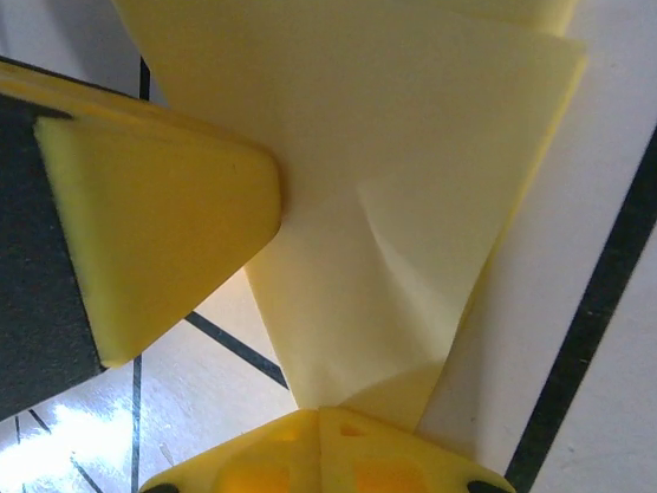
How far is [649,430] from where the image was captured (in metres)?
0.06

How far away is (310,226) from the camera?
0.09 metres

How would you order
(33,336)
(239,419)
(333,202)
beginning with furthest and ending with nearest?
(239,419) > (333,202) > (33,336)

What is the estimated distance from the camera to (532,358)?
66 millimetres

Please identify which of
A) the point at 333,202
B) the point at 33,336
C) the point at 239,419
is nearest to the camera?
the point at 33,336

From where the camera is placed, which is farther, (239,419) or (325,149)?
(239,419)

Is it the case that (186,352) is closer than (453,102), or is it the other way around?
(453,102)

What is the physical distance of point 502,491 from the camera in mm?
61

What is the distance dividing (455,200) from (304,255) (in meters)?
0.03

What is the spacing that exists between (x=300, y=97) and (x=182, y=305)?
0.04 metres

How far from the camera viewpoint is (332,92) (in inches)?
3.01

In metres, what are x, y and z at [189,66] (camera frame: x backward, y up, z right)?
(-0.095, 0.037, -0.028)

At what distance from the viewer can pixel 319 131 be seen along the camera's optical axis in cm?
7.9

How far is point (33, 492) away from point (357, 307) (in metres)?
0.24

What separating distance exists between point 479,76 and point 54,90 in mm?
61

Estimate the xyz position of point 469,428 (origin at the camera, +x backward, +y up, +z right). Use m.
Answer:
(-0.074, -0.029, 0.022)

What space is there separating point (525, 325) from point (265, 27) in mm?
65

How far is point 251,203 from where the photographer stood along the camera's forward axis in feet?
0.26

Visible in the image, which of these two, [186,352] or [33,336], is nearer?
[33,336]

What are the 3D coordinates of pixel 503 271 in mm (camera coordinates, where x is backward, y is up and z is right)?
(-67, -4, 25)

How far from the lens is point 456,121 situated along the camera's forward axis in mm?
66

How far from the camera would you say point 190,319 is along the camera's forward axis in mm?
114

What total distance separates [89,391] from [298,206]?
0.12 meters
